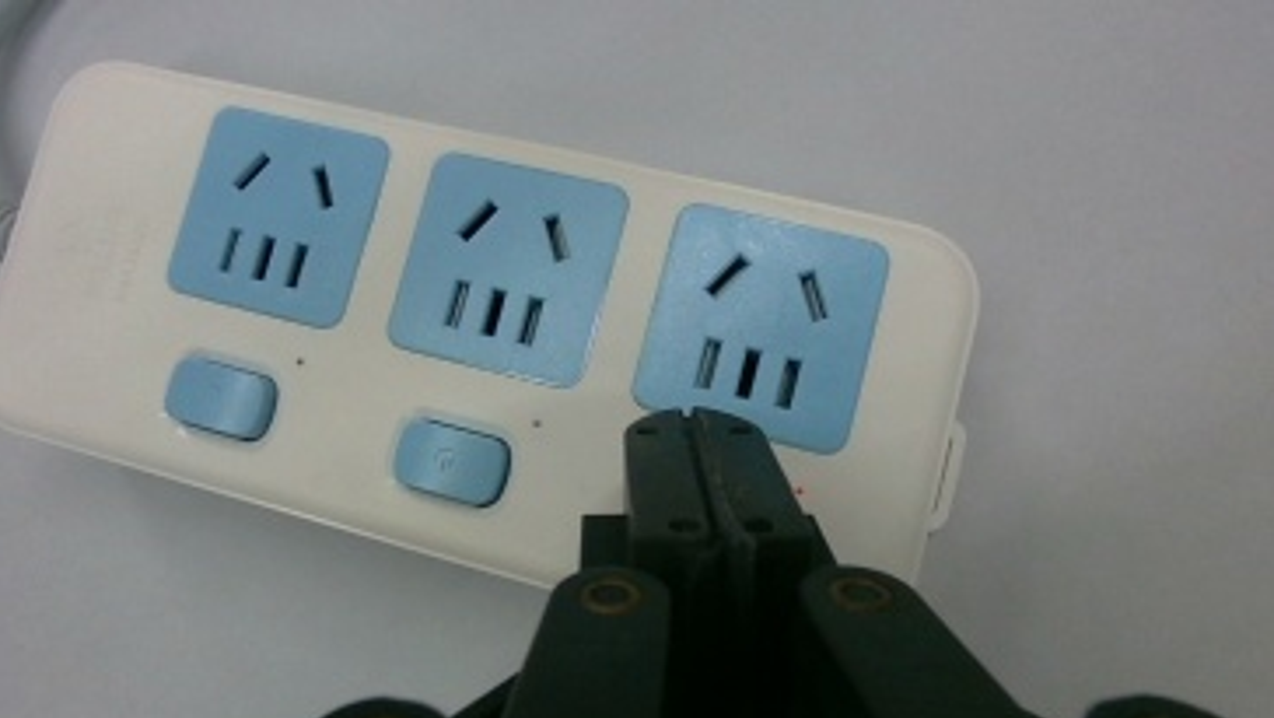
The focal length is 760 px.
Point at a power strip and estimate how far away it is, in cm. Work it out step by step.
Position in the image: (351, 313)
Edge pixels: (436, 554), (523, 146)
Span in pixels = sqrt((523 - 436)^2 + (554 - 146)^2) = 417 px
Physical span ≈ 6.9 cm
Distance = focal length * physical span / span in pixels = 760 * 6.9 / 417 = 12.6 cm
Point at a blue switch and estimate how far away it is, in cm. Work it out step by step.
Position in the image: (222, 394)
Edge pixels: (211, 432), (230, 365)
Span in pixels = sqrt((230 - 211)^2 + (432 - 365)^2) = 70 px
Physical span ≈ 1.2 cm
Distance = focal length * physical span / span in pixels = 760 * 1.2 / 70 = 13.0 cm
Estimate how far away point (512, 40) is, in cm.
16.3
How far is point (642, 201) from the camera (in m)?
0.12
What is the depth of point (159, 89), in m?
0.14
